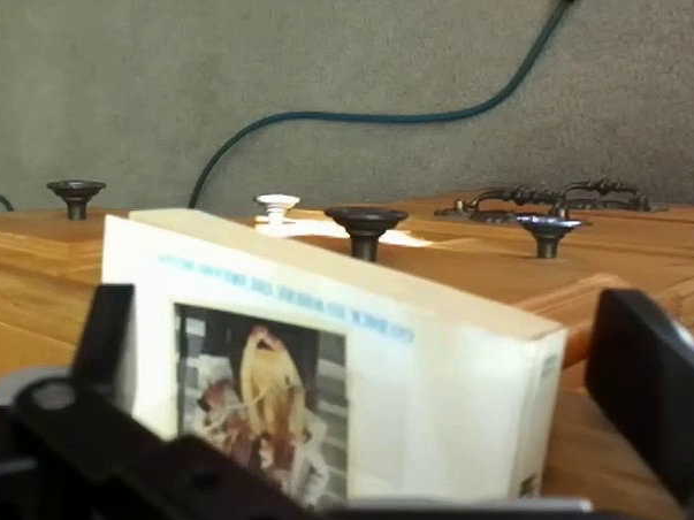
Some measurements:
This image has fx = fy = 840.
### Camera distance of the white paperback book at pixel (436, 406)? Answer in meters. Digits only.
0.156

### Now find how far the white paperback book at pixel (436, 406) is from the spot at pixel (566, 425). Answer in meters. Digits only.
0.030

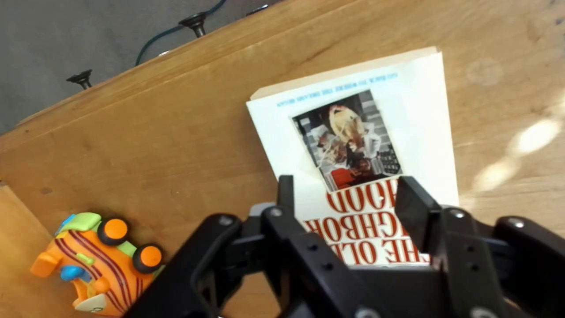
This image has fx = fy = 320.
### Camera distance of the white paperback book at pixel (419, 114)? Answer in meters. Digits only.
0.171

### Now find how far the white paperback book at pixel (419, 114) is from the orange toy at pixel (102, 264). Answer in meters. Digits only.
0.307

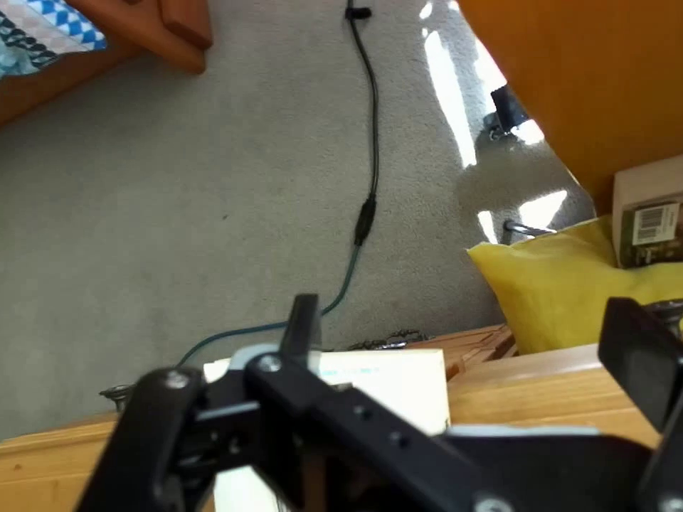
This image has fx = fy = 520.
### Camera distance of the spot at pixel (71, 434)? Answer in meters. Digits only.
0.377

### Now find how far the spot at pixel (8, 375) is from the yellow cushion at pixel (556, 291). Answer in meters. Digits only.
1.607

